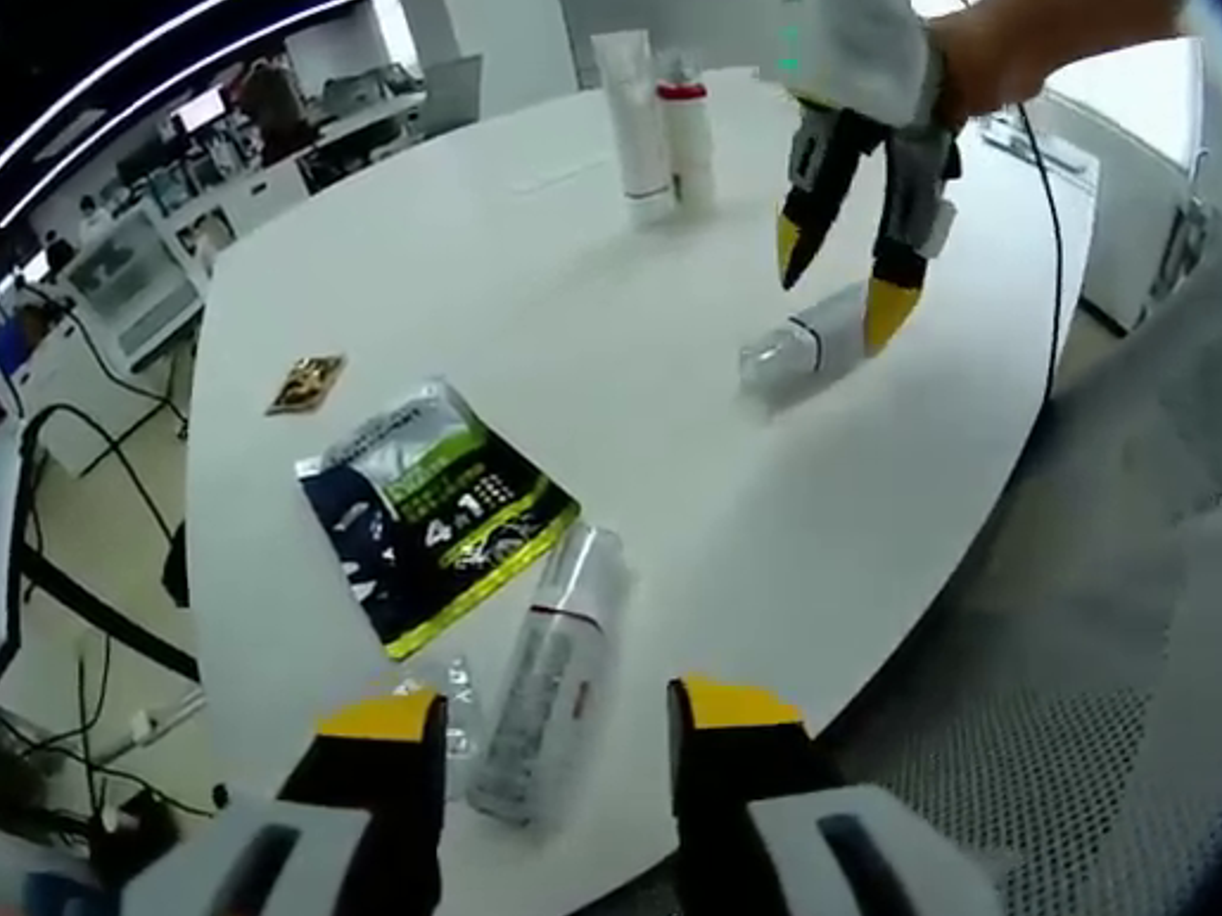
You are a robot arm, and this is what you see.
Query: To pick up the green sachet near <428, 509>, how wide is it across (inches)?
Result: 4.6 inches
Query: Along the viewing direction, how far away is the green sachet near <428, 509> (inches)?
Result: 10.3 inches
Query: Compute the depth of the small gold packet near <300, 383> in camera coordinates. Give it in inches.
Result: 14.8 inches
